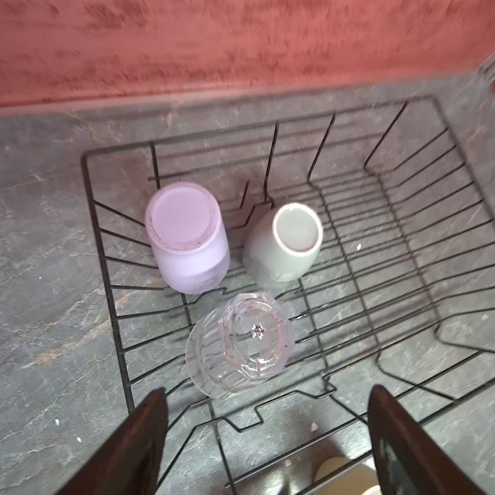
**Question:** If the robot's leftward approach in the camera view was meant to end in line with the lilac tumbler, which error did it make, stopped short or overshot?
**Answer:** stopped short

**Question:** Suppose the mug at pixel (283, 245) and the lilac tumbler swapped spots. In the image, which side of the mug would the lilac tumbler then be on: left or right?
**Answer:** right

